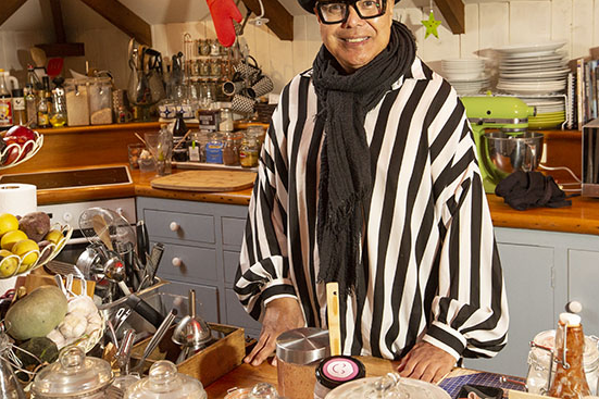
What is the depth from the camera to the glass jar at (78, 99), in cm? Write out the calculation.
Opposite edges: (75, 78), (78, 126)
Physical size parallel to the image plane: about 28.0 cm
Apparent size = sqrt((78 - 75)^2 + (126 - 78)^2) = 48 px
Focal length: about 720 px
Depth = focal length * physical size / apparent size = 720 * 28.0 / 48 = 420.0 cm
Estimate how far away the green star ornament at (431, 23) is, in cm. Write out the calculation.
Opposite edges: (431, 11), (431, 37)
Physical size parallel to the image plane: about 12.5 cm
Apparent size = 37 - 11 = 26 px
Depth = focal length * physical size / apparent size = 720 * 12.5 / 26 = 346.2 cm
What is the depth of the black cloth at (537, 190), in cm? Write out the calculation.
Opposite edges: (495, 192), (565, 192)
Physical size parallel to the image plane: about 26.2 cm
Apparent size = 565 - 495 = 70 px
Depth = focal length * physical size / apparent size = 720 * 26.2 / 70 = 269.5 cm
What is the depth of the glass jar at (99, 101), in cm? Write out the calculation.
Opposite edges: (99, 76), (101, 125)
Physical size parallel to the image plane: about 28.4 cm
Apparent size = sqrt((101 - 99)^2 + (125 - 76)^2) = 49 px
Depth = focal length * physical size / apparent size = 720 * 28.4 / 49 = 417.3 cm
